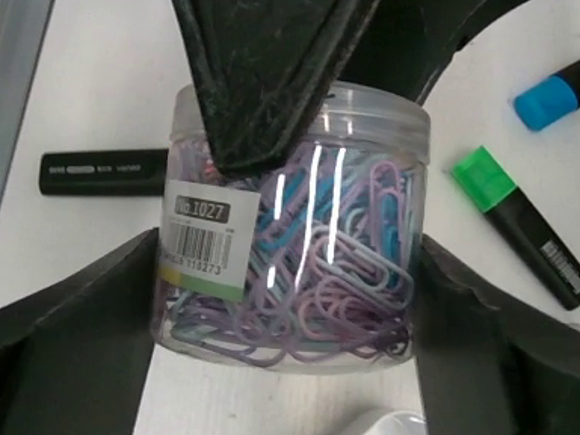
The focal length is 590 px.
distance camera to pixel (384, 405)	31 centimetres
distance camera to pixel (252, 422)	30 centimetres
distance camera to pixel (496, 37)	38 centimetres
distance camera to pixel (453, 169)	34 centimetres
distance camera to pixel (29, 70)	35 centimetres
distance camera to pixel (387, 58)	17 centimetres
